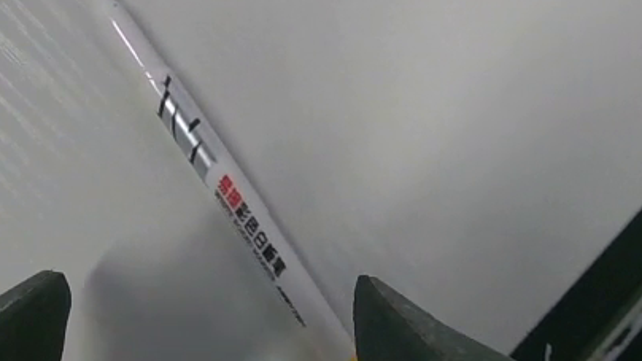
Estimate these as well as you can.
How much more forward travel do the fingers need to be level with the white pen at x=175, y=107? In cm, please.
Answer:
Measured along the approach axis, the fingertips are short of the white pen at x=175, y=107 by 4.8 cm.
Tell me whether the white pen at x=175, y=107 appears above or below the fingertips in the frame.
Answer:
The white pen at x=175, y=107 appears above the fingertips in the frame.
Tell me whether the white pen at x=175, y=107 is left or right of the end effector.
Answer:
To line up with the white pen at x=175, y=107, the gripper must shift left.
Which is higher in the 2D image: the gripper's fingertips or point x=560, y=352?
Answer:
The gripper's fingertips are higher in the 2D image.
